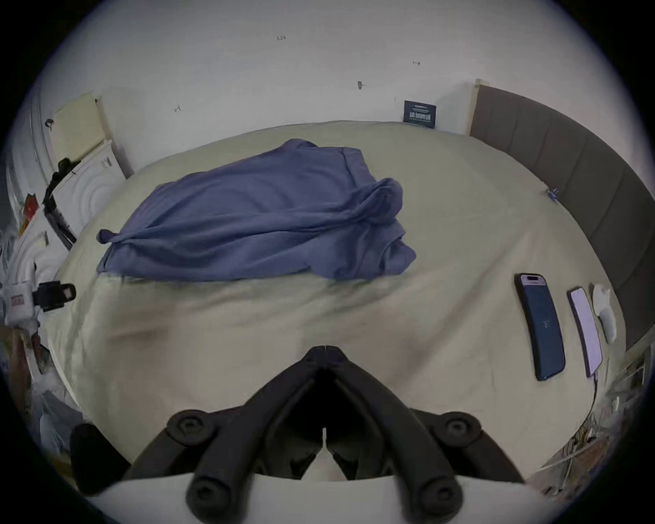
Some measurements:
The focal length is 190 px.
### How far does the point at (194, 216) lie from the point of view of this shot?
11.3 in

### How far does the point at (438, 363) lie from the point of view of this shot?
5.5 in

### How far does the point at (221, 184) lie from the point of view of this shot?
13.4 in

